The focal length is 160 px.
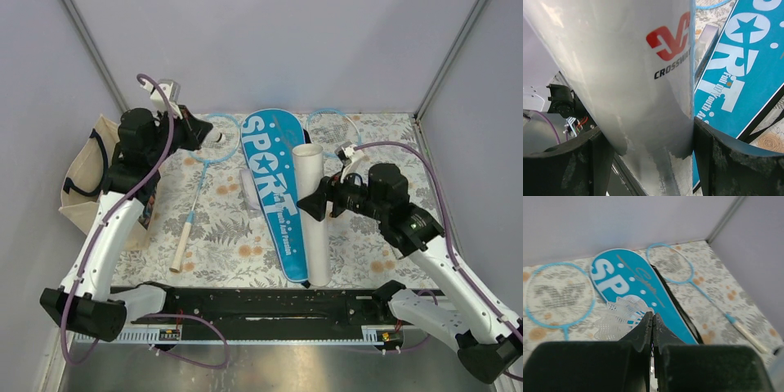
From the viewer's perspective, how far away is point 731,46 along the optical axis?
41.9 centimetres

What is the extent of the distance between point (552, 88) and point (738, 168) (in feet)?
1.751

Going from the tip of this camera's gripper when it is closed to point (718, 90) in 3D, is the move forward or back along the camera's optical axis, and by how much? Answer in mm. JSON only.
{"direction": "forward", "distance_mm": 249}

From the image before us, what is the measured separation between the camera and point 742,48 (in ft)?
1.337

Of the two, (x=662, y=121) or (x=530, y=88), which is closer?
(x=662, y=121)

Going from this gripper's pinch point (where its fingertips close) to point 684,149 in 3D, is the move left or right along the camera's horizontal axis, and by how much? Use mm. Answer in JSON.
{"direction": "right", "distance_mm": 21}

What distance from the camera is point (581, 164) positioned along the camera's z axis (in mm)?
78

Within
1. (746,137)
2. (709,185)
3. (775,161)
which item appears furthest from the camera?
(746,137)

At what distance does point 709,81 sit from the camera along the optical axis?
414 mm

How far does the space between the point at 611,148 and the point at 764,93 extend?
1.184 ft

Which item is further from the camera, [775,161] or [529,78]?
[529,78]

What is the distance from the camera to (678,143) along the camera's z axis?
97 millimetres

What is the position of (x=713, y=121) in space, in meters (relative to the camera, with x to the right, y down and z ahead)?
(0.138, 0.052, 0.378)

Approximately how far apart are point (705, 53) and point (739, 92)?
0.424 ft

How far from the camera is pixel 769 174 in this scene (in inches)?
2.01

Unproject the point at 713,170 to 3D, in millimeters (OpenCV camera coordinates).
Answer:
(34, 42, 95)

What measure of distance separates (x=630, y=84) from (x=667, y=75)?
0.050ft

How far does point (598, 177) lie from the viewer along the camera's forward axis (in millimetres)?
100

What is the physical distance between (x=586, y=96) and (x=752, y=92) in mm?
389

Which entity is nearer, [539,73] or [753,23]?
[753,23]

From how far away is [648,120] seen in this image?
0.075 meters

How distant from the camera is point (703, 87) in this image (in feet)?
1.361

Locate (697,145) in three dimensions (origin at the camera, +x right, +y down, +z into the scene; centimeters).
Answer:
(3.4, 3.6, 12.6)

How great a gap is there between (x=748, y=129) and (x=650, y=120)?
1.106ft

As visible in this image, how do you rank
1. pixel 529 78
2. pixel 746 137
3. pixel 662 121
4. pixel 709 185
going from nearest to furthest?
pixel 662 121
pixel 709 185
pixel 746 137
pixel 529 78

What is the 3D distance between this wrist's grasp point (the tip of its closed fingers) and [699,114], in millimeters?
273

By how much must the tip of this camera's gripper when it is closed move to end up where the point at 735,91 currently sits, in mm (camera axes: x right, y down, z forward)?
(195, -41, 232)
